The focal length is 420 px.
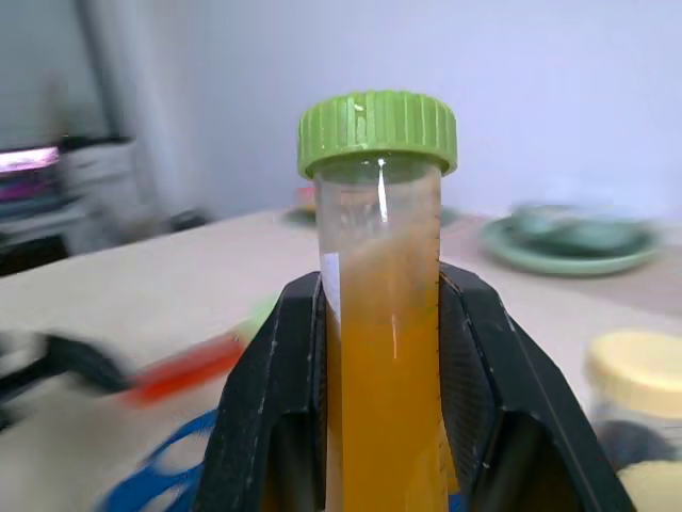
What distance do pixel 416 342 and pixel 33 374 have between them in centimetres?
24.0

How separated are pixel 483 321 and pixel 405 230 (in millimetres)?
21

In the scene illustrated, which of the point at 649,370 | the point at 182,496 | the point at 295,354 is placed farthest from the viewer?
the point at 182,496

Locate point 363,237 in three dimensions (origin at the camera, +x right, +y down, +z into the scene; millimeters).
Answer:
(5, -3, 78)

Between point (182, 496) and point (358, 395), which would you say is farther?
point (182, 496)

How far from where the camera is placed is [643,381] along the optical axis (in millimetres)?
133

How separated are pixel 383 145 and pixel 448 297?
0.031 meters

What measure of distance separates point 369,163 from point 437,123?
1.5 centimetres

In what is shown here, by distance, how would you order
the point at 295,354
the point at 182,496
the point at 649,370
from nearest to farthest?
the point at 295,354
the point at 649,370
the point at 182,496

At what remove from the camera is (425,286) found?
81mm

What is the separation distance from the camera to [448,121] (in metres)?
0.082

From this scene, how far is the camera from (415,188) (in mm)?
78

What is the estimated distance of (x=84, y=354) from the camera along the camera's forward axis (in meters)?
0.224

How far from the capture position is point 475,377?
0.064 m

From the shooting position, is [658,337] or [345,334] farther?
[658,337]

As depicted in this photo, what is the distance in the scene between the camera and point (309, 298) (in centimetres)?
8.0

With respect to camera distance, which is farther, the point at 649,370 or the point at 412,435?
the point at 649,370

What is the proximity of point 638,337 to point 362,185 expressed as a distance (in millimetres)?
128

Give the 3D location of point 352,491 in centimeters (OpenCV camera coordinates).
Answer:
(0.3, 4.6, 8.2)

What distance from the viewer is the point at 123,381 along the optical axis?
21.0 centimetres

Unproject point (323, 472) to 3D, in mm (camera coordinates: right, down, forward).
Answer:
(-2, 32, 63)

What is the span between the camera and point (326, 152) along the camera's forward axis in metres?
0.077
